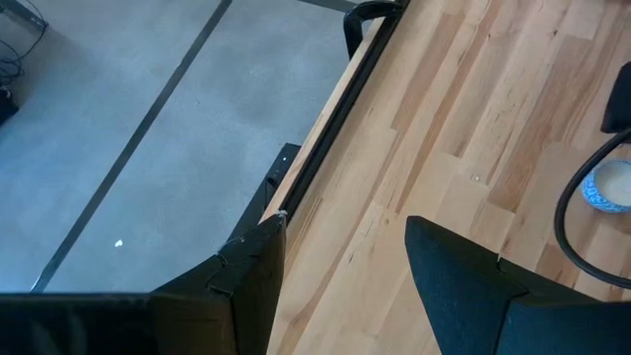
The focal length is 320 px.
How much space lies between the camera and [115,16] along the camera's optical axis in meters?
2.131

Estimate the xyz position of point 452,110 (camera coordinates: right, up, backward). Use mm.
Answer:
(205, 105, -483)

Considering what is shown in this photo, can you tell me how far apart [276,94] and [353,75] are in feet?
3.823

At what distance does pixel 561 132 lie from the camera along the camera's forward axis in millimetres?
438

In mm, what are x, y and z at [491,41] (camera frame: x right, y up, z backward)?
(276, 219, -501)

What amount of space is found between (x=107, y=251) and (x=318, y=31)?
1568mm

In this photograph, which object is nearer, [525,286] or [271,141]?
[525,286]

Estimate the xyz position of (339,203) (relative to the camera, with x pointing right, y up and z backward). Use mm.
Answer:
(33, -35, -482)

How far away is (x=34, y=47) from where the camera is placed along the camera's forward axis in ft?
7.335

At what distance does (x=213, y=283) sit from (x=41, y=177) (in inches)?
94.42

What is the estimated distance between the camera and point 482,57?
0.497m

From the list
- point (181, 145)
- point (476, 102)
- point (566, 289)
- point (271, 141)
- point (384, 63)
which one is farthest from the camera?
point (181, 145)

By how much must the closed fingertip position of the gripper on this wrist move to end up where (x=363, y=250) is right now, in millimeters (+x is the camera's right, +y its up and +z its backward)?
(55, -81, -345)

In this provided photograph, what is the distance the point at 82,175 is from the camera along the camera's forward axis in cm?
178.4

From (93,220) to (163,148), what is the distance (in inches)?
20.70

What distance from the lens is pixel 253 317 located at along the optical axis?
7.2 centimetres

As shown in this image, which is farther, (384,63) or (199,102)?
(199,102)

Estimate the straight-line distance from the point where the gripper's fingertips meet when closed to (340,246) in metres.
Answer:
0.363

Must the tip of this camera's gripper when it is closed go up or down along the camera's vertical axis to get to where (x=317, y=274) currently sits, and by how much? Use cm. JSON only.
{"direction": "down", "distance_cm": 11.7}

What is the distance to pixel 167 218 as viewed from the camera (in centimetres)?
156.5

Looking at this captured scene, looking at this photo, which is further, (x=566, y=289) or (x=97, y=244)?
(x=97, y=244)

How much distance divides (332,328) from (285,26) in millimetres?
1698

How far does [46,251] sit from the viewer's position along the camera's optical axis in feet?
5.516

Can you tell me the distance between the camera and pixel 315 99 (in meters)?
1.563

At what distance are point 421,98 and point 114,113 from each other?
1.945 m

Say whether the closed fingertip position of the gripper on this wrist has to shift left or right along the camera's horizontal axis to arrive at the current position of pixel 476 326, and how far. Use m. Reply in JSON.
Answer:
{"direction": "right", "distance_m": 0.024}

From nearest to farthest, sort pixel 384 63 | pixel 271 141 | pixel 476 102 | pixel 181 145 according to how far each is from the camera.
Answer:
pixel 476 102 < pixel 384 63 < pixel 271 141 < pixel 181 145
